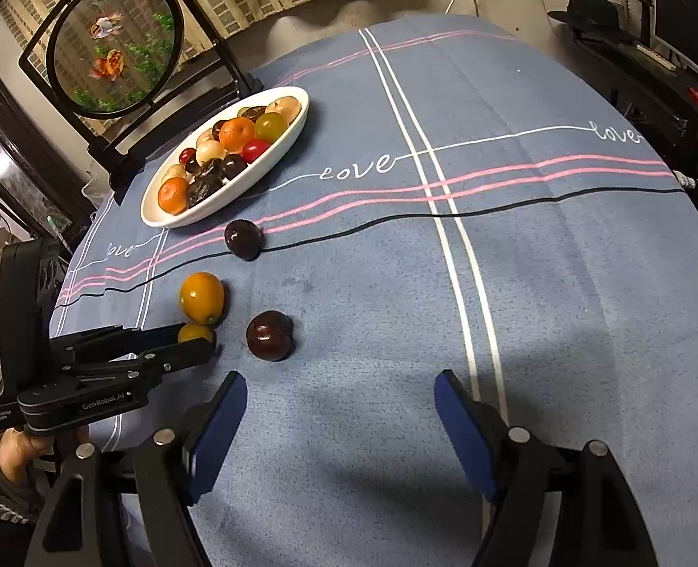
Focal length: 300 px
Please tell me the depth of the spot at pixel (428, 134) as seen from the camera.
23.1 centimeters.
Please tell me the depth of the spot at pixel (489, 290) as seen from the camera.
15.5 centimeters.
Please tell me the depth of the spot at pixel (449, 202) as seen from the camera.
19.2 centimeters.
Please tell me the depth of the spot at pixel (280, 305) as seen from the camera.
20.6 centimeters.
Please tell me the depth of the spot at pixel (476, 62) as seen from the camera.
26.8 centimeters.
Please tell me the depth of the spot at pixel (555, 421) as seen from the camera.
11.0 centimeters.
